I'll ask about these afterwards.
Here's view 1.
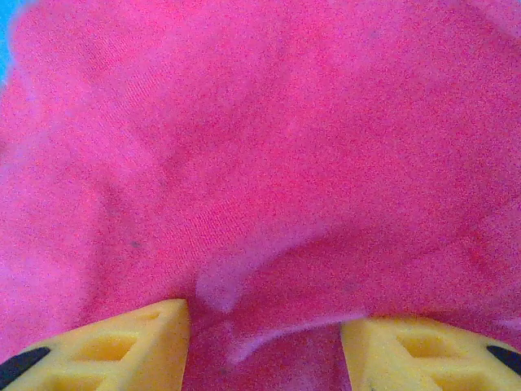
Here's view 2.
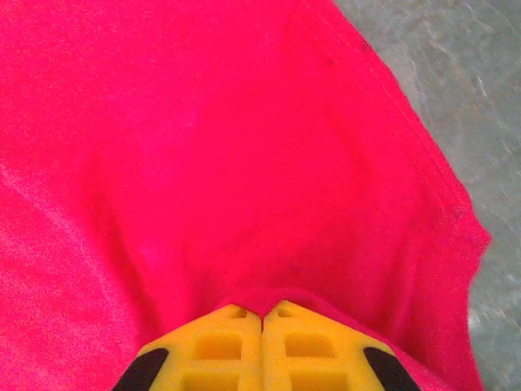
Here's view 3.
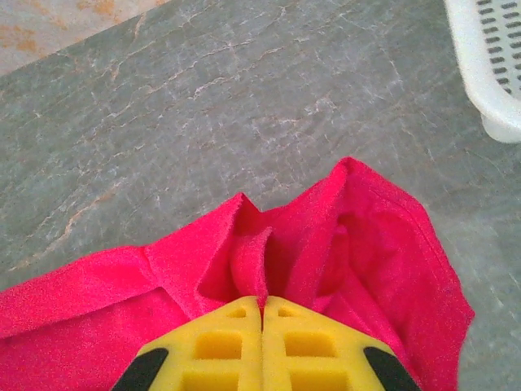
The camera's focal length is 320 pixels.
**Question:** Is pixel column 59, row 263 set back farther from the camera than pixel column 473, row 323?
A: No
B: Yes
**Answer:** B

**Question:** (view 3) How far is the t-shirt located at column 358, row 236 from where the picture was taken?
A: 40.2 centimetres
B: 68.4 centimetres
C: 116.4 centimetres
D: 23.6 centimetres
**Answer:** D

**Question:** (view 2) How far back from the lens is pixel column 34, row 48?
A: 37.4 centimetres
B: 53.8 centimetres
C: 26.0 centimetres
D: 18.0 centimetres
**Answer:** D

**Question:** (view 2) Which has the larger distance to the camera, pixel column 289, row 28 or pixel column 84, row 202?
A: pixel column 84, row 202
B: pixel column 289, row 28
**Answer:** A

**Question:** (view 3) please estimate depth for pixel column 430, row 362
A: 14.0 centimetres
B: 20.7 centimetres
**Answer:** B

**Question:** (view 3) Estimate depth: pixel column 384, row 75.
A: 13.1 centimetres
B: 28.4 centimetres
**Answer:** B

